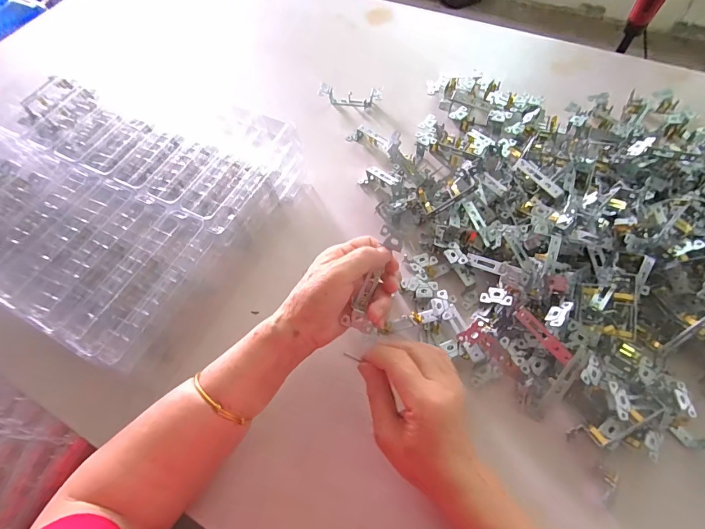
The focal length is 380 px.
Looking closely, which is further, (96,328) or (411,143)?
(411,143)

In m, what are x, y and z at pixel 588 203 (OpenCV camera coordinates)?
(0.288, -0.074, 0.464)

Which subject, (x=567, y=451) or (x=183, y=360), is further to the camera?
(x=183, y=360)

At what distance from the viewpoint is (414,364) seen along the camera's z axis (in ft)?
1.07

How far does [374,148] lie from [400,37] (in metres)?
0.30

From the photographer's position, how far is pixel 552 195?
0.47 m

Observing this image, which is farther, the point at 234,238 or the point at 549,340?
the point at 234,238

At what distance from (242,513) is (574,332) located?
383mm

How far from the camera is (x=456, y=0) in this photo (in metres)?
2.18

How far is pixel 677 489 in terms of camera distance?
0.36 meters

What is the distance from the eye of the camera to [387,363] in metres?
0.33

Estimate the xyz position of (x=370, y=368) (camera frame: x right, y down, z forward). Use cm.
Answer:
(1.6, 9.3, 34.1)

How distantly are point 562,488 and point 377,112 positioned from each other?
56.4 cm

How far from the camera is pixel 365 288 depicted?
0.39 metres

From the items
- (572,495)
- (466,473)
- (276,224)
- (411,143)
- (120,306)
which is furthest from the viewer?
(411,143)

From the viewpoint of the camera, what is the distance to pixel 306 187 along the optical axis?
0.56 m

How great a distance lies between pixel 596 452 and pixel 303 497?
0.990 ft

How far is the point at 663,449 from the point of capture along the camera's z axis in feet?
1.20

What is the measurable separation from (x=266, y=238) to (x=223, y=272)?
0.264 feet

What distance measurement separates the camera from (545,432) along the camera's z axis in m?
0.39

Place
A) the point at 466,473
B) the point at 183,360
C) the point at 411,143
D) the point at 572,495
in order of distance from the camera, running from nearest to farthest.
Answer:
the point at 466,473, the point at 572,495, the point at 183,360, the point at 411,143

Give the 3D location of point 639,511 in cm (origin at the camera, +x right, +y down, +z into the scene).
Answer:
(26.4, 22.7, 35.0)

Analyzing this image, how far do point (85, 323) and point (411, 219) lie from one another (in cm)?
39.5
